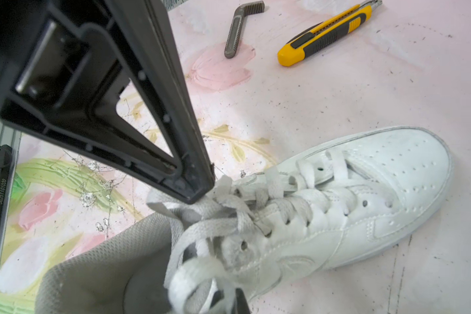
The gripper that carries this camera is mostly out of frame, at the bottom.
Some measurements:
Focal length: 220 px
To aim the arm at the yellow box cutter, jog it 13.4 centimeters to the right and 11.5 centimeters up.
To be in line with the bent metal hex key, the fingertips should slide 1.6 centimeters to the right.
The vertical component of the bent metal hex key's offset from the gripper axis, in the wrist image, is 12.4 centimeters up.
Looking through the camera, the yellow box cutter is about 29.2 centimeters away.
